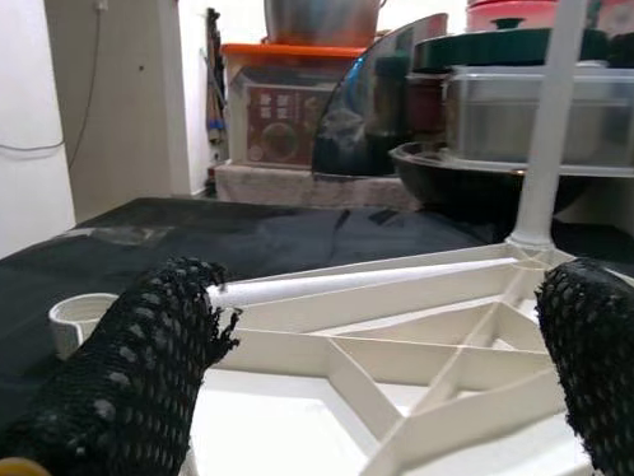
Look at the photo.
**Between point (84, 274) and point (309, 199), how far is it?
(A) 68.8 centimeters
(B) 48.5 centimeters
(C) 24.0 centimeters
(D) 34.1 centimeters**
A

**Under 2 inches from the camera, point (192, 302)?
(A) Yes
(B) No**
B

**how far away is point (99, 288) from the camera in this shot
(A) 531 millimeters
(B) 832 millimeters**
A

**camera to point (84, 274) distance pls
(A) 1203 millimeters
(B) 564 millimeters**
B

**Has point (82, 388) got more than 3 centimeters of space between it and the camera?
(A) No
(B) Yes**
B

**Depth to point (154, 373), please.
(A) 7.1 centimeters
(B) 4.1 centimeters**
A

